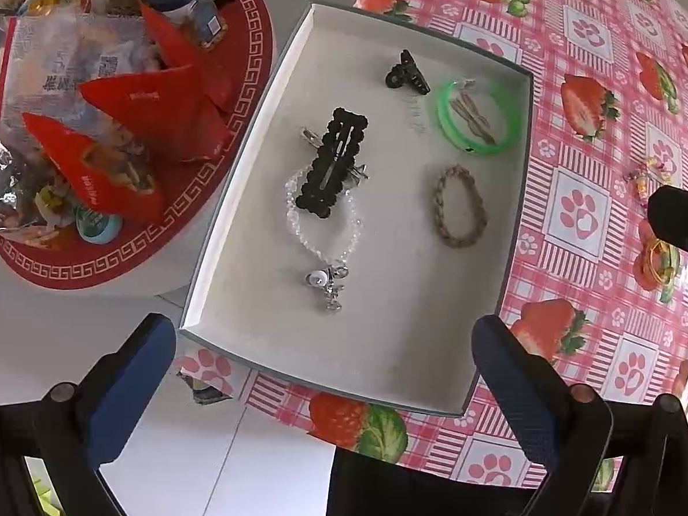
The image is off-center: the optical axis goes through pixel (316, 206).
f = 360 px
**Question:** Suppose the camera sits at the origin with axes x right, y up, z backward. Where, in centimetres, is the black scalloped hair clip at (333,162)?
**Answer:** (0.8, 3.8, -26.3)

